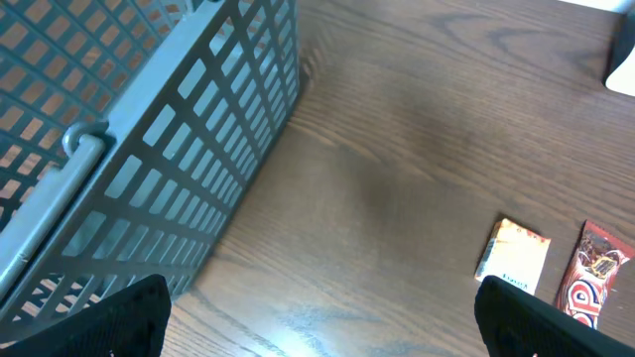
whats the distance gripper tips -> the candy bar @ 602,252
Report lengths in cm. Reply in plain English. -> Straight-line range from the fingertips to the candy bar @ 602,252: 40.4 centimeters.
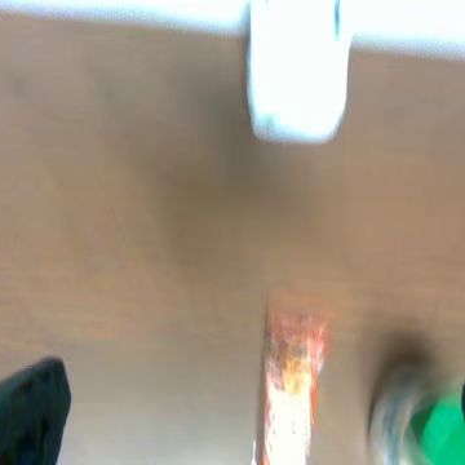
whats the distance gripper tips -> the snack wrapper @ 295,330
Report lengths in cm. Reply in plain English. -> Straight-line range from the fingertips to the snack wrapper @ 295,330: 27.8 centimeters.
